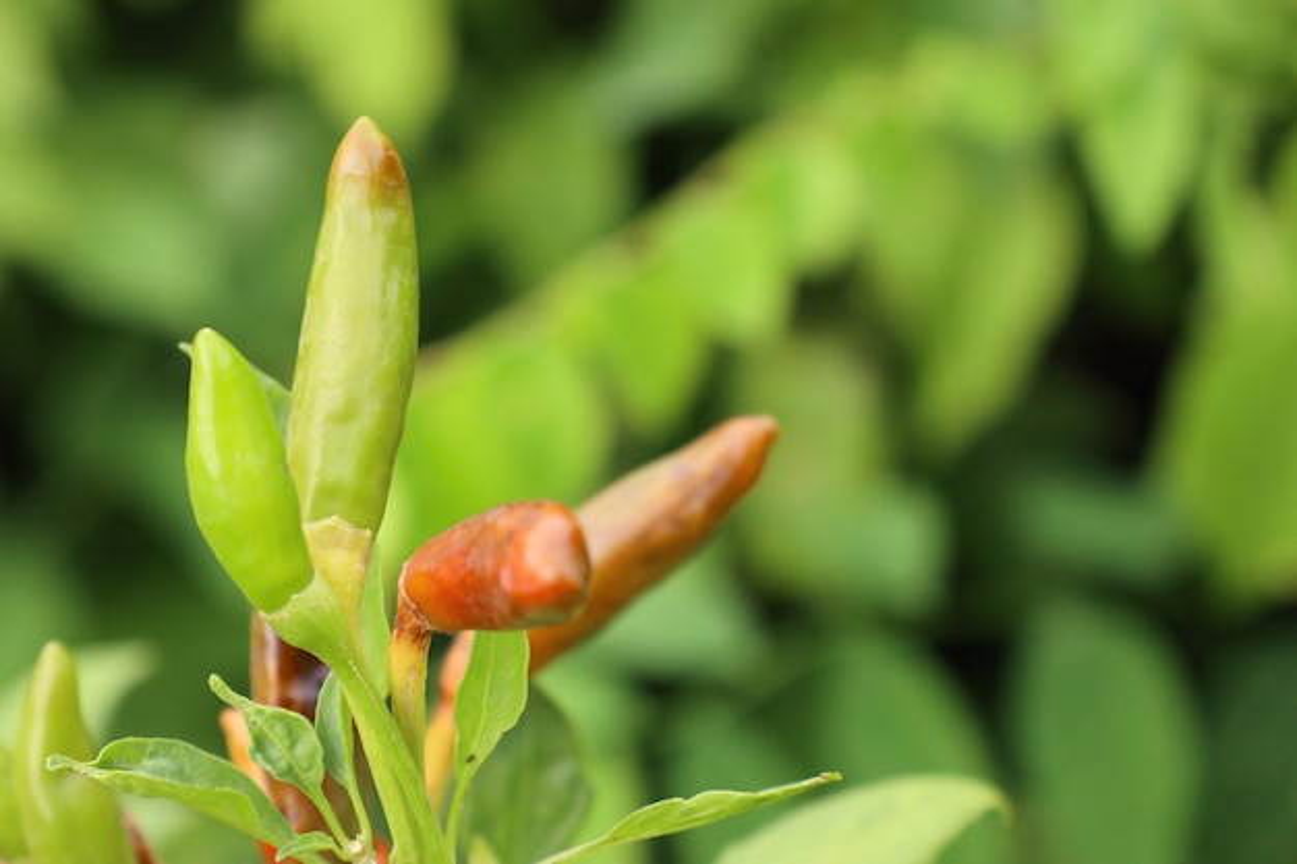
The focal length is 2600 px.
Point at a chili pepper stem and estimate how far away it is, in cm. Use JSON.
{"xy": [409, 674], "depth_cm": 21.1}
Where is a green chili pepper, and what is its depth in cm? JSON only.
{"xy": [355, 334], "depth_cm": 21.0}
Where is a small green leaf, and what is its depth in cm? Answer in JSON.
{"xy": [185, 782], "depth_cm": 20.8}
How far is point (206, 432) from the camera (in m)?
0.20
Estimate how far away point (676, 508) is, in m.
0.24
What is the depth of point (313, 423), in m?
0.21
